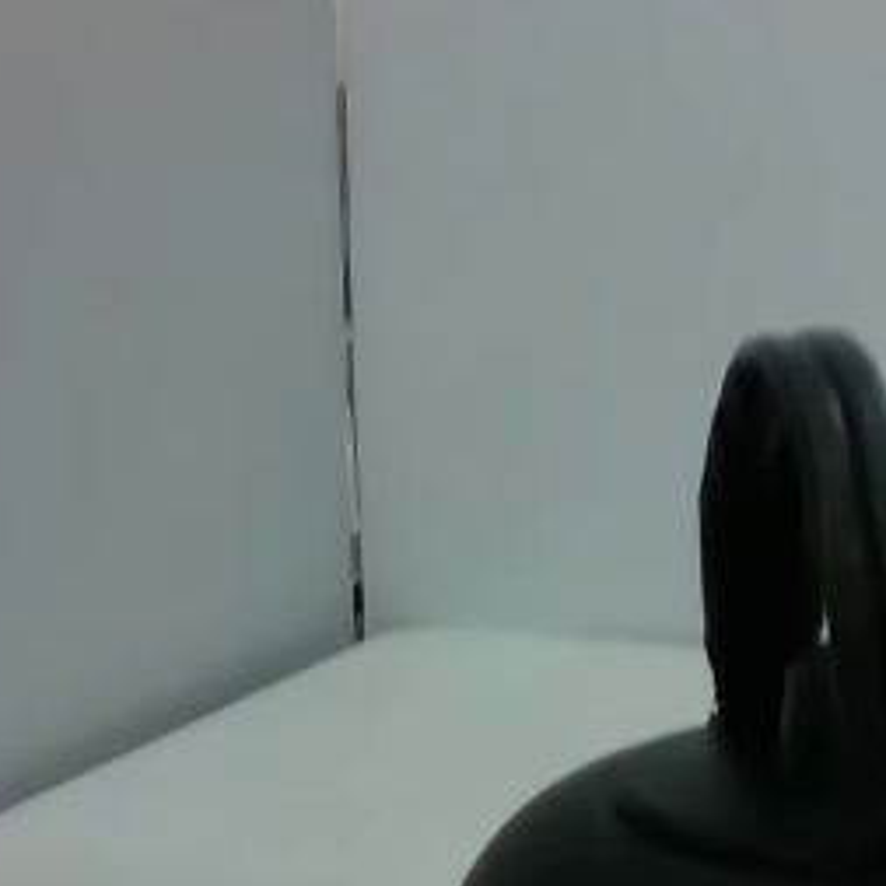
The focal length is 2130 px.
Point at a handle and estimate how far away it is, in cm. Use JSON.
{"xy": [849, 565], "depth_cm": 27.6}
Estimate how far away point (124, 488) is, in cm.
66.7
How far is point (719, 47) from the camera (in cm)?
71.6
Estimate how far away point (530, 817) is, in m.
0.337
